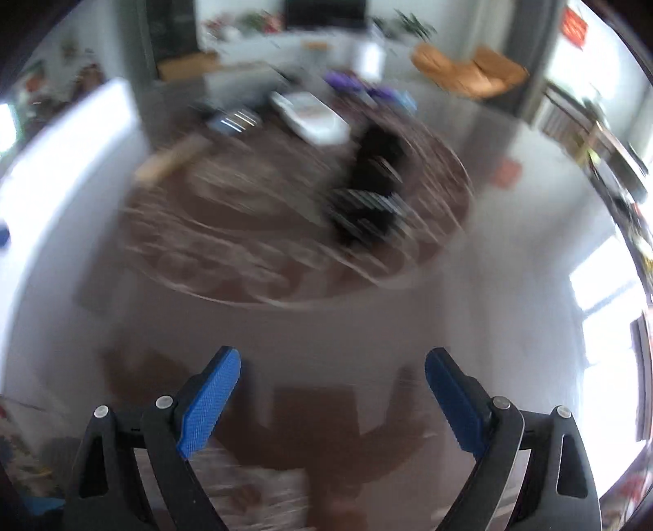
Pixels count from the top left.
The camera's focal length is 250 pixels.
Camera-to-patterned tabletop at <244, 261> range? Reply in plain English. Roughly 0.160 m from the viewpoint.
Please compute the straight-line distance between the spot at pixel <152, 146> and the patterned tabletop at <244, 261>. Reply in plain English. The distance is about 0.270 m.
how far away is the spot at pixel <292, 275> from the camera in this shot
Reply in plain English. 0.157 m, roughly.
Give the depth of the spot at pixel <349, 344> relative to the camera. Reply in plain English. I'd estimate 0.137 m.
